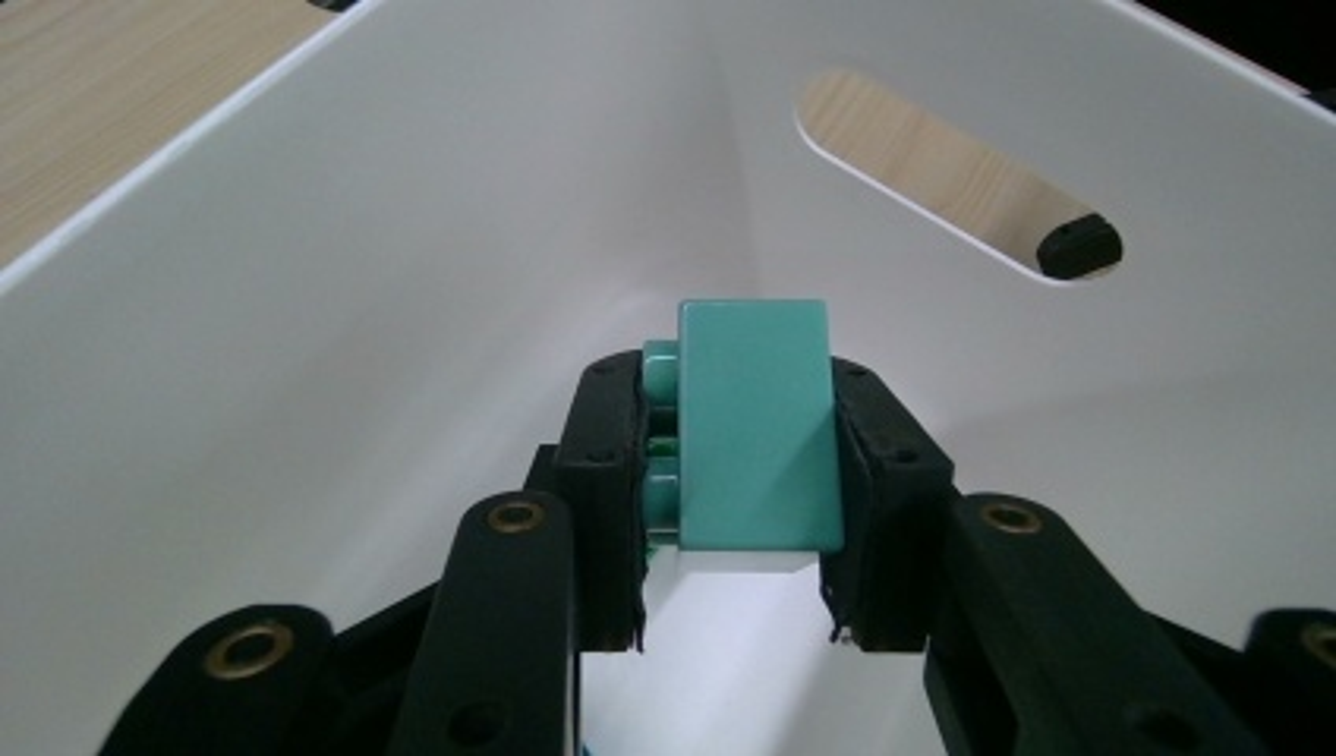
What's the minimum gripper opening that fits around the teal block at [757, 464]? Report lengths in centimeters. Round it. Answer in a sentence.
Edge to edge, the teal block at [757, 464] spans 2 centimeters.
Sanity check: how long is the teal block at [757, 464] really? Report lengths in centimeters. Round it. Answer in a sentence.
Judging from the image, the teal block at [757, 464] is about 4 centimeters long.
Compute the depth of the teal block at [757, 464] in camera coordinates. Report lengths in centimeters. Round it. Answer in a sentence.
The distance from the camera to the teal block at [757, 464] is 9 centimeters.
